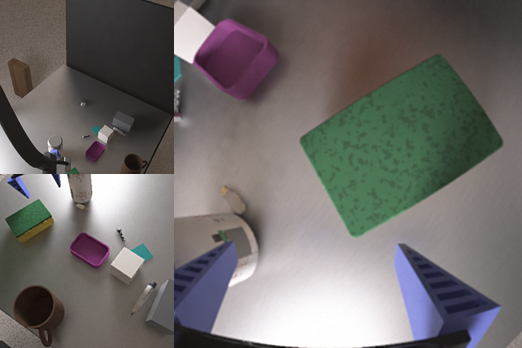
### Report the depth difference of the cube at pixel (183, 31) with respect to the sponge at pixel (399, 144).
5.0 centimeters

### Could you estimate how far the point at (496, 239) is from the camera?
14.9 centimeters

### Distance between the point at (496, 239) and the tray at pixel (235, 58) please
29.6 centimeters

